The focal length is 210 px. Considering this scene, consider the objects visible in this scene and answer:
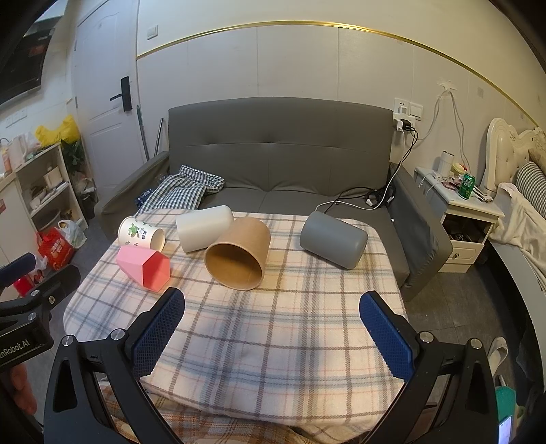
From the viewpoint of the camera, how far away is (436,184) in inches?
29.94

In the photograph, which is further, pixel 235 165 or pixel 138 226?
pixel 235 165

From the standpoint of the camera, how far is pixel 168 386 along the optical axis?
0.580 feet

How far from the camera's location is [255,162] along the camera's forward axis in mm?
969

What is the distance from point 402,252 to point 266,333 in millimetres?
633

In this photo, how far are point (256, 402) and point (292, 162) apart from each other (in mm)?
918

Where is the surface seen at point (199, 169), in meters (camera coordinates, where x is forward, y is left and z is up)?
(1.030, 0.387, 0.314)

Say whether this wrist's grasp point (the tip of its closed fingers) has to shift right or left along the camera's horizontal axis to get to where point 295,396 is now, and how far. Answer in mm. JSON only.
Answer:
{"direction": "right", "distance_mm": 23}

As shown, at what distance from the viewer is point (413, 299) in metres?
0.81

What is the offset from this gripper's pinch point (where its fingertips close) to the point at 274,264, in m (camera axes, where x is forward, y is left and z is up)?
(0.225, -0.001, -0.023)

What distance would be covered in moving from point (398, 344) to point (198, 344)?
0.808 feet

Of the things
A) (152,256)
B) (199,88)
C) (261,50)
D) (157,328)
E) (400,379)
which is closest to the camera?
(157,328)

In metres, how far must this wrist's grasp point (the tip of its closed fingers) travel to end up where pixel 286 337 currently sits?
0.16

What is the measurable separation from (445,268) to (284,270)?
1123 millimetres

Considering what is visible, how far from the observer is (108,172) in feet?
4.40

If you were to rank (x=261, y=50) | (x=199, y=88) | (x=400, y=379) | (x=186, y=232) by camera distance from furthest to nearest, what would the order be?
(x=199, y=88) > (x=261, y=50) > (x=186, y=232) > (x=400, y=379)

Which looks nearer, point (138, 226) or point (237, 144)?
point (138, 226)

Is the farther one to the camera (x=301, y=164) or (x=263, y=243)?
(x=301, y=164)

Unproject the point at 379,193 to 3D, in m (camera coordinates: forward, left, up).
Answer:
(0.897, -0.503, 0.167)

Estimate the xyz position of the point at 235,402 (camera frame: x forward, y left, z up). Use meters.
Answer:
(0.173, 0.042, -0.192)

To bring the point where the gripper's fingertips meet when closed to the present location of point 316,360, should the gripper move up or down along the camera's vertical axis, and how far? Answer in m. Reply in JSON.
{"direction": "down", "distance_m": 0.123}

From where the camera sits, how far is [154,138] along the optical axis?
1106 millimetres

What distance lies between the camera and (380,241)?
1.304 feet

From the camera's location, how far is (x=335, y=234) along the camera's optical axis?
0.32 m

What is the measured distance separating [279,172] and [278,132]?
0.19m

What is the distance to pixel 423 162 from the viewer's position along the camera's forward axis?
3.031 feet

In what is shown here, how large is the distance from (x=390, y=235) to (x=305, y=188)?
0.45 meters
